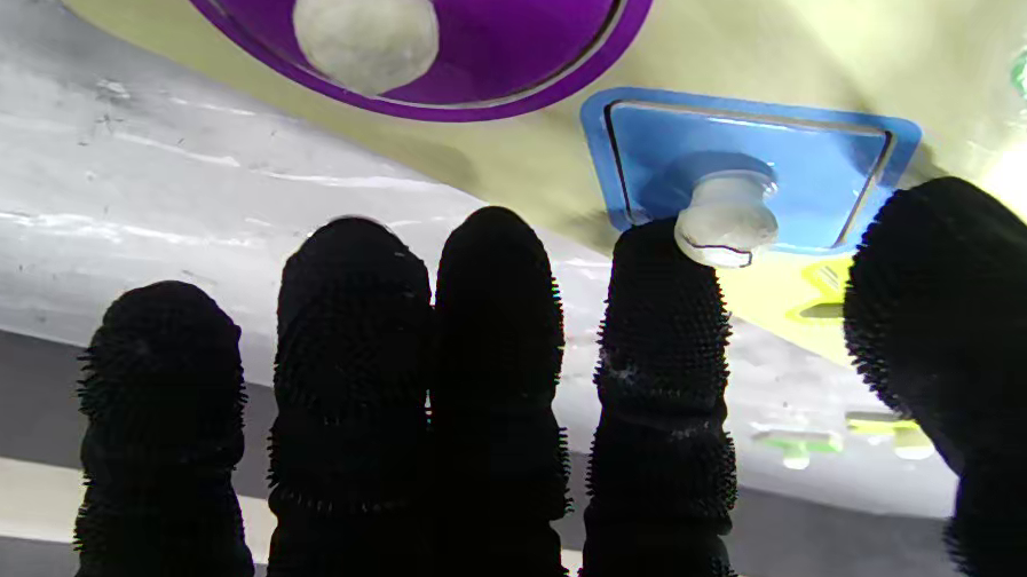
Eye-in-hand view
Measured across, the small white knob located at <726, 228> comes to 1.3 cm.
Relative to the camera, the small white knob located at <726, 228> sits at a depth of 8.7 cm.
